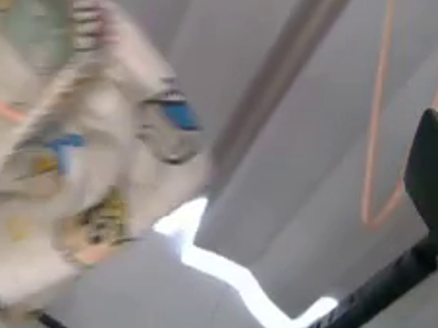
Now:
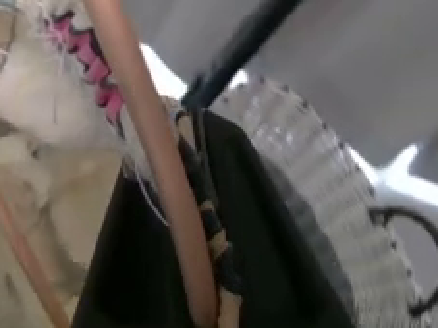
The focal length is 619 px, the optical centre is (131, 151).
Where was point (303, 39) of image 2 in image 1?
[400, 304]
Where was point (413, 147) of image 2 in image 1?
out of view
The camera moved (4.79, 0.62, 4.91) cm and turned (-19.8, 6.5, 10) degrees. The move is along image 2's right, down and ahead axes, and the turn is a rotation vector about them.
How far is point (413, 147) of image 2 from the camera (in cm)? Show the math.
In image 1: out of view, so can't triangulate
Depth ≈ 125.4 cm
